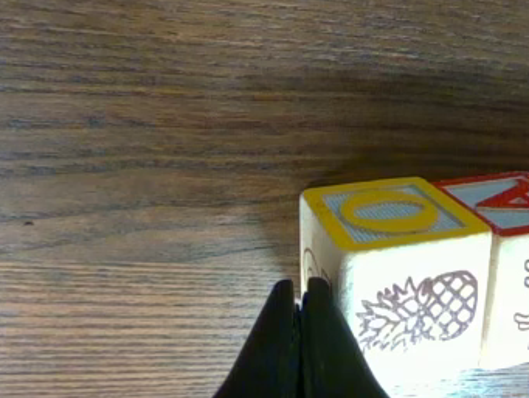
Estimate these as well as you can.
is the cube at 394,241 over 6 centimeters wide
Return a boolean. false
How far does the cube at 394,241 lie from the point of view of this shot, in cm? Tell me briefly. Roughly 9.0 centimeters.
